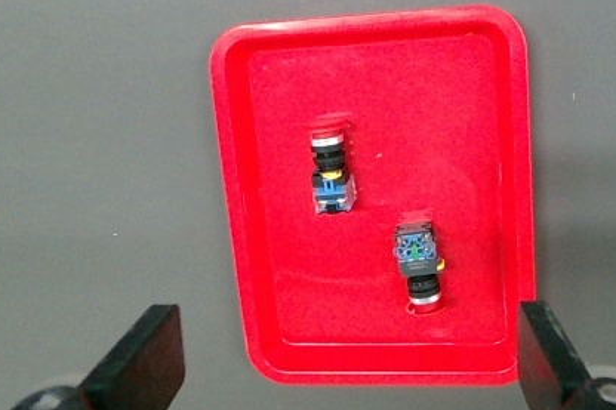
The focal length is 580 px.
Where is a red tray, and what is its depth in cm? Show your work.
Pixel: (428, 86)
Edge pixels: (365, 15), (391, 384)
Apparent size = √((391 − 365)² + (384 − 15)²) = 370 px
Actual size ≈ 33.2 cm
Distance from the camera = focal length × actual size / apparent size = 580 × 33.2 / 370 = 52.0 cm
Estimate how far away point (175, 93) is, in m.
0.525
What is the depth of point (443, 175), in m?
0.509
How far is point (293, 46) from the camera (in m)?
0.501
